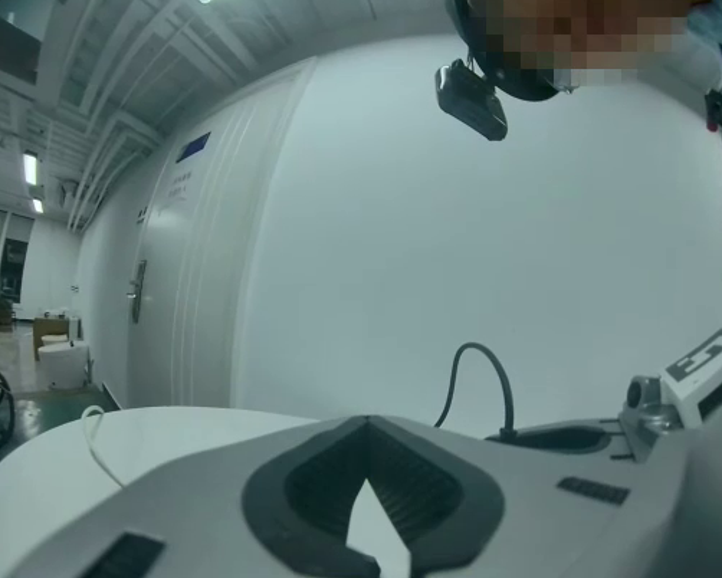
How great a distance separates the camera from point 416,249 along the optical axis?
438 millimetres

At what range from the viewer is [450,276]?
40.9 cm

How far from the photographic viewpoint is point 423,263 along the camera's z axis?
0.43 m

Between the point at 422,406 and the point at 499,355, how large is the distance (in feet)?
0.59

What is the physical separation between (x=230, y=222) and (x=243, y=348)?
0.40m

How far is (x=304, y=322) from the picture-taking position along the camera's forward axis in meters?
0.49

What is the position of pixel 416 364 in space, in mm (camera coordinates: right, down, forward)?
(109, 147, 402)

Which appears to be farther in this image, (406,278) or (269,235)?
(269,235)

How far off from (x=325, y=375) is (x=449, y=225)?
41.8 centimetres

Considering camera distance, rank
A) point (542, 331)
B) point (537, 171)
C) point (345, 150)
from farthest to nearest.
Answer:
point (345, 150), point (537, 171), point (542, 331)

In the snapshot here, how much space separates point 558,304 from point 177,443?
69.9 cm

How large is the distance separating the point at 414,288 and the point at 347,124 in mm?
503

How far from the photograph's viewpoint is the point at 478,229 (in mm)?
406

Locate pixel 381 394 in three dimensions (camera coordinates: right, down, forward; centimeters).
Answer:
(4.3, 21.6, 41.1)

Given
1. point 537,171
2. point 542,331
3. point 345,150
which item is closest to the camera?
point 542,331

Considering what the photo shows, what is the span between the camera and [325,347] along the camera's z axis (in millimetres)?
464

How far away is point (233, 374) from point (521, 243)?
77.4cm

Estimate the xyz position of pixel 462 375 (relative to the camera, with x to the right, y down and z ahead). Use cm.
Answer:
(19.5, 16.4, 37.2)

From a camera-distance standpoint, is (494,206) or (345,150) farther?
(345,150)

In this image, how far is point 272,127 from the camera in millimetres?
644

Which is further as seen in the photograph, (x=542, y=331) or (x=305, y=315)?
(x=305, y=315)

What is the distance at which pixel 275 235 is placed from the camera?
21.84 inches

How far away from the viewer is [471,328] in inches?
15.06
